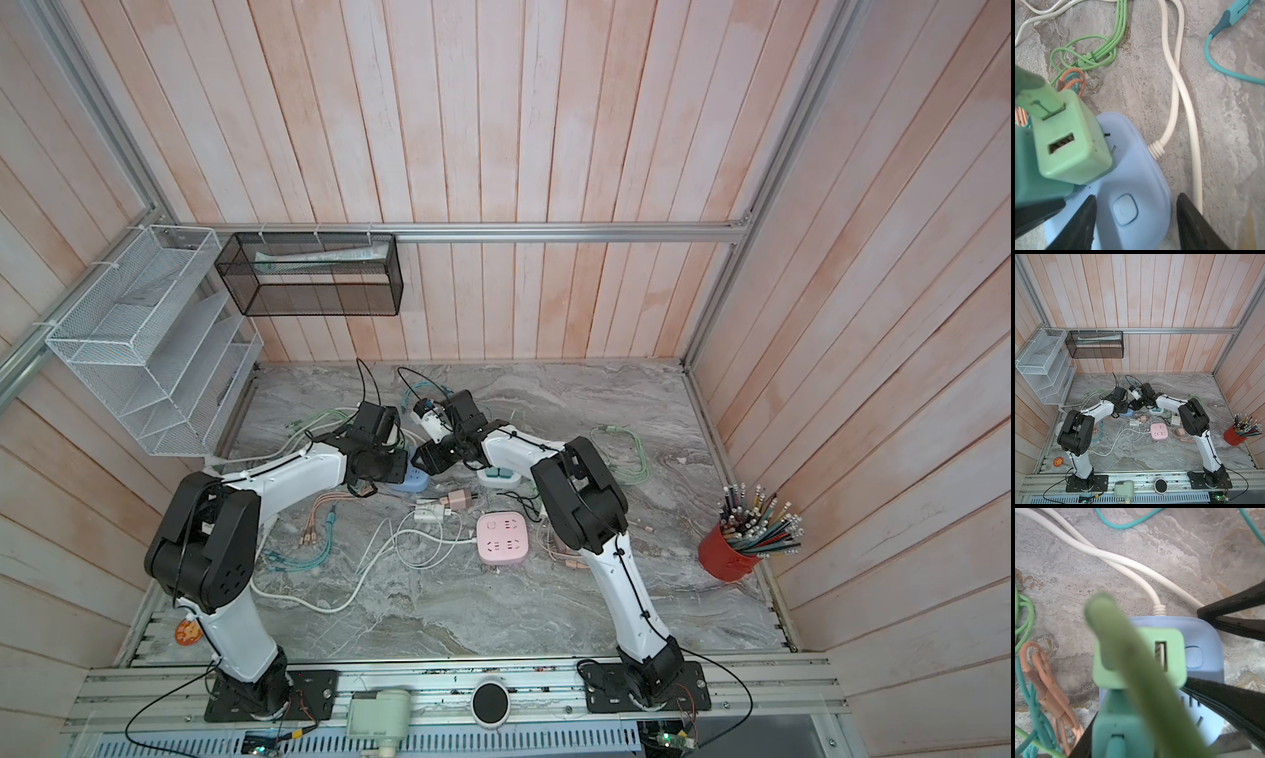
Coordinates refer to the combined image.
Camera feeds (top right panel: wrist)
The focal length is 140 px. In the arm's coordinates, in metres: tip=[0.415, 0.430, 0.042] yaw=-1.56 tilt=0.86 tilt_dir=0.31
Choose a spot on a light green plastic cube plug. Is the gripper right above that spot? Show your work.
Light green plastic cube plug: pixel (1073, 147)
Going straight down, the gripper lands at: (1132, 201)
Gap right in the image ≈ -0.010 m
Gap up in the image ≈ 0.026 m
Image right, in the arm's axes = (cos(yaw), sin(yaw)) = (cos(-1.56), sin(-1.56)) = (0.011, -1.000)
Image up, in the arm's axes = (-sin(yaw), cos(yaw)) = (1.000, 0.011)
Move = gap right * image right + gap up * image up = -0.010 * (0.011, -1.000) + 0.026 * (1.000, 0.011) = (0.026, 0.010) m
Target = tip + move = (0.415, 0.430) + (0.026, 0.010) = (0.441, 0.440) m
Distance to move = sqrt(0.026^2 + 0.010^2) = 0.028 m
Lined up (within 0.02 m)? 0.028 >= 0.02, so no
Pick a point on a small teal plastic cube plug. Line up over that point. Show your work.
Small teal plastic cube plug: pixel (1030, 195)
Going straight down, the gripper lands at: (1132, 201)
Gap right in the image ≈ -0.036 m
Gap up in the image ≈ 0.007 m
Image right, in the arm's axes = (cos(yaw), sin(yaw)) = (cos(-1.56), sin(-1.56)) = (0.011, -1.000)
Image up, in the arm's axes = (-sin(yaw), cos(yaw)) = (1.000, 0.011)
Move = gap right * image right + gap up * image up = -0.036 * (0.011, -1.000) + 0.007 * (1.000, 0.011) = (0.007, 0.036) m
Target = tip + move = (0.415, 0.430) + (0.007, 0.036) = (0.422, 0.466) m
Distance to move = sqrt(0.007^2 + 0.036^2) = 0.037 m
Lined up already (within 0.02 m)? 0.037 >= 0.02, so no
